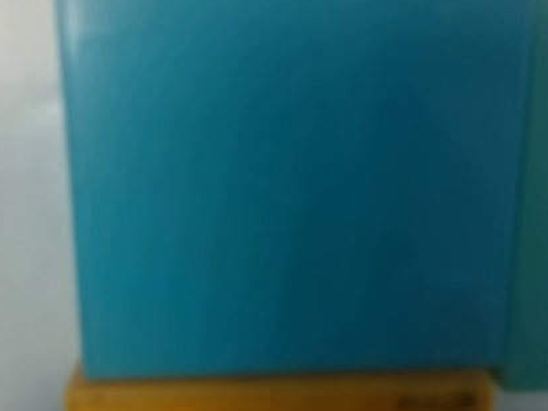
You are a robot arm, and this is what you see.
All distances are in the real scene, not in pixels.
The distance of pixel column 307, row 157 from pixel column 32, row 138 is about 4 cm.
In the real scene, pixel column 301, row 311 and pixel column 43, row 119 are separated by 4 cm, point to point.
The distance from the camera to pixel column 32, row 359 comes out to 11 cm.
